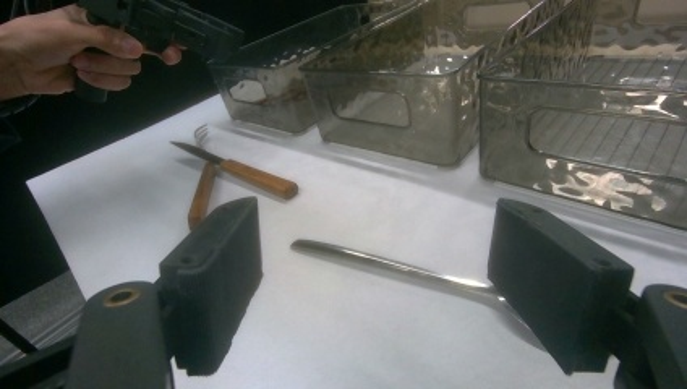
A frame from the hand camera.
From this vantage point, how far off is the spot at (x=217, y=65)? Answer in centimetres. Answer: 41.8
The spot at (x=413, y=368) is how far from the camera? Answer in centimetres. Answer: 16.0
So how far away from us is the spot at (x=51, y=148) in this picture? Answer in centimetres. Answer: 96.9
